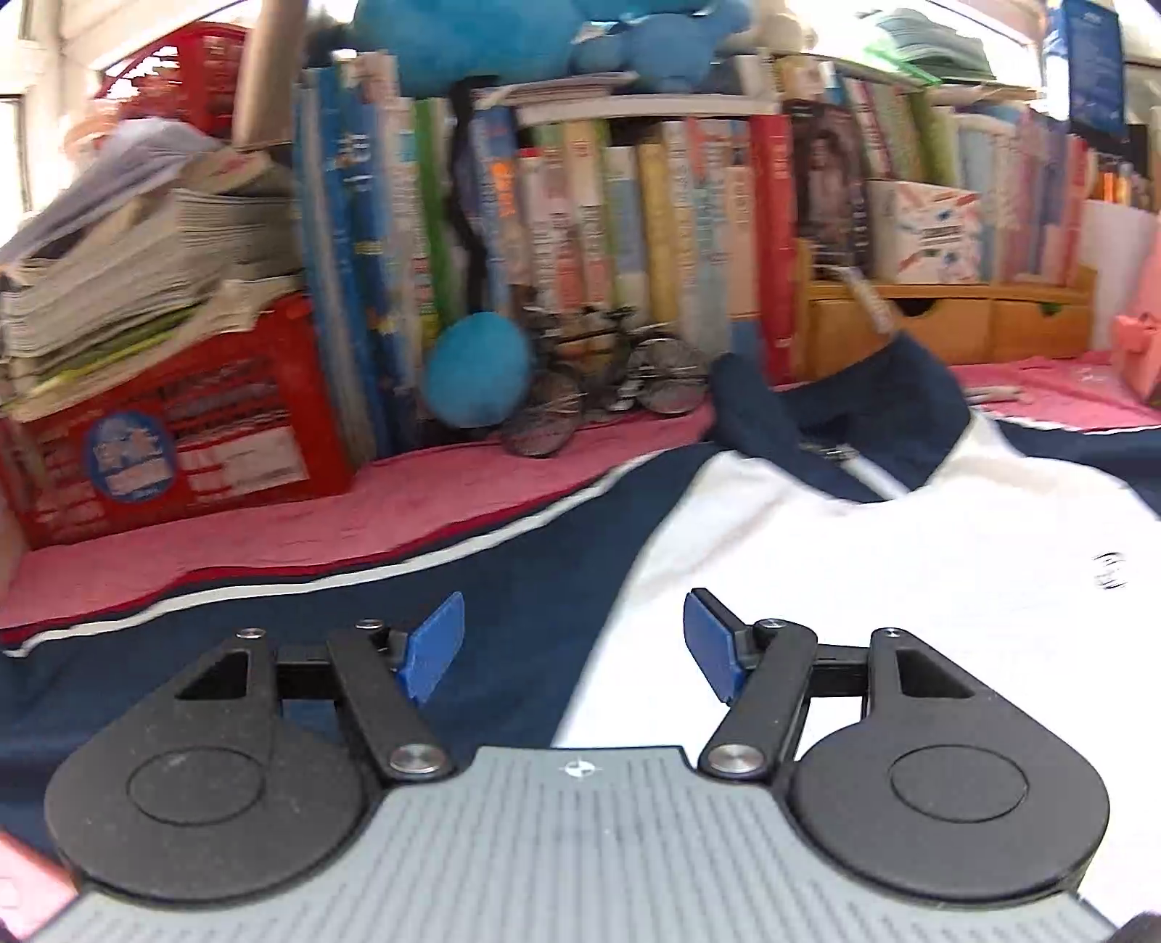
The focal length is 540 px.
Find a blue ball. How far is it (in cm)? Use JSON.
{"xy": [474, 378], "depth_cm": 33.3}
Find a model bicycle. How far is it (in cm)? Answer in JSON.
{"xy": [602, 385], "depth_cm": 39.4}
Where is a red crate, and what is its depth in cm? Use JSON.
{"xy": [173, 450], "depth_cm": 31.5}
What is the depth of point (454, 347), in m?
0.330
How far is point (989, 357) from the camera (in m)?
0.435
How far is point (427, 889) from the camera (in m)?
0.039
